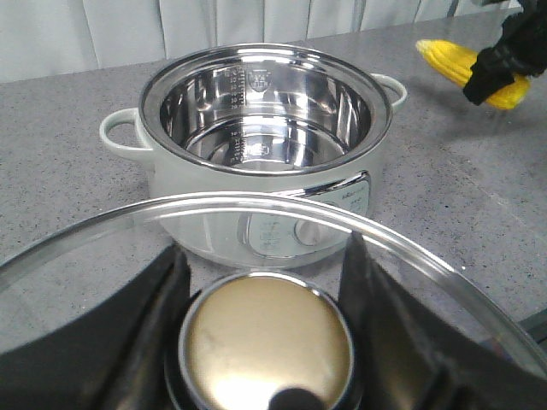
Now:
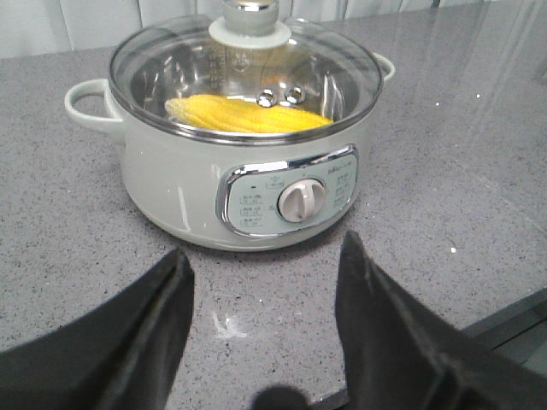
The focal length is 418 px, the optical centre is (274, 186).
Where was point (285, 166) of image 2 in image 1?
[303, 193]
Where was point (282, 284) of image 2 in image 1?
hidden
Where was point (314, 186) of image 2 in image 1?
hidden
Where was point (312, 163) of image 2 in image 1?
[327, 190]
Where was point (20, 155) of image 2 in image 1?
[55, 174]
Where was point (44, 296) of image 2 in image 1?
[81, 311]
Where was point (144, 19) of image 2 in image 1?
[167, 36]
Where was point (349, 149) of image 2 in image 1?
[362, 176]
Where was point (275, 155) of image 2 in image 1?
[293, 184]
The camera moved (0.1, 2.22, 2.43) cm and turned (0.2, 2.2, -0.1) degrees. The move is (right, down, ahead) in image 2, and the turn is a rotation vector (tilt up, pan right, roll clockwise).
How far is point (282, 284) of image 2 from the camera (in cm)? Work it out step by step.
Match in image 1: hidden, so can't triangulate
Depth ≈ 36.1 cm
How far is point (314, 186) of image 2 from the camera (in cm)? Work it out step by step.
Match in image 1: hidden, so can't triangulate
Depth ≈ 31.8 cm
